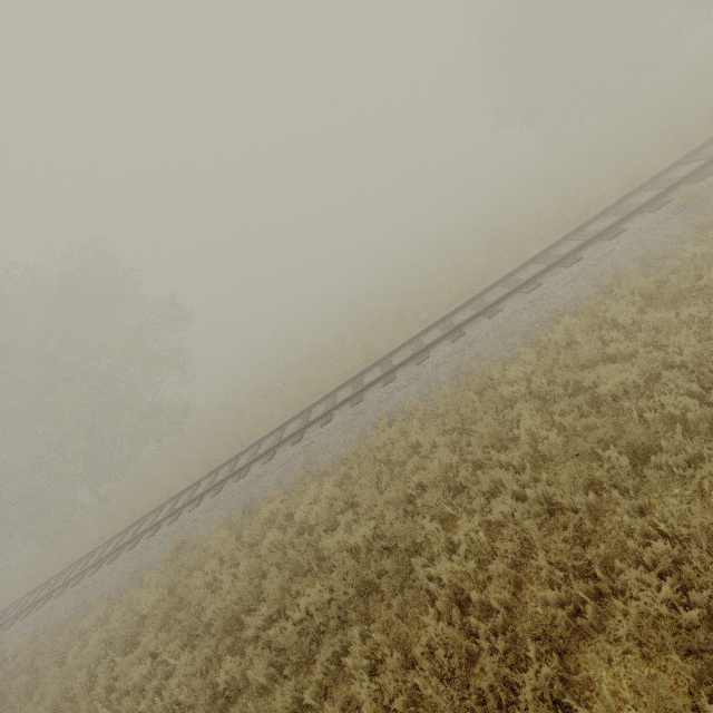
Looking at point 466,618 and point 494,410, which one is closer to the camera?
point 466,618

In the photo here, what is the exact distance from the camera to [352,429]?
33.7ft

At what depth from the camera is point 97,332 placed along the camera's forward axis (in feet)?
89.2

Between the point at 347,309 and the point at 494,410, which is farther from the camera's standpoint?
the point at 347,309

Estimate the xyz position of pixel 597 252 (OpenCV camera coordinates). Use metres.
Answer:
(6.41, -2.77, 9.47)

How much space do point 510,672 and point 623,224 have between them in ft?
36.0

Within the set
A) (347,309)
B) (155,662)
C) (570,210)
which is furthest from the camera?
(347,309)

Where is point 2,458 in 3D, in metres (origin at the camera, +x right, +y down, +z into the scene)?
(-22.99, 6.63, 23.17)

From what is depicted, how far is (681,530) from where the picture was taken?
3537 millimetres

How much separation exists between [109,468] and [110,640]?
20.1m

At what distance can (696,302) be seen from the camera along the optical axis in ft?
20.7

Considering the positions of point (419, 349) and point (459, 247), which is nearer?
point (419, 349)

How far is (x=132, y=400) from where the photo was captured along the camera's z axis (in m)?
24.0

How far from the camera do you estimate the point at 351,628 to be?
5324 mm

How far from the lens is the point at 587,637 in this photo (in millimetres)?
3738

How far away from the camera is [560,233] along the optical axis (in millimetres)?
13047

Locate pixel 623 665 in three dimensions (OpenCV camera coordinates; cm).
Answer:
(255, 296, 341)

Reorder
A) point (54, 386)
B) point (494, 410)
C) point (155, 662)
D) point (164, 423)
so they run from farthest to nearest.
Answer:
point (164, 423)
point (54, 386)
point (155, 662)
point (494, 410)

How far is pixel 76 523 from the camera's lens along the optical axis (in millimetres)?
26500

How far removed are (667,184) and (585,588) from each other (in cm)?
1156
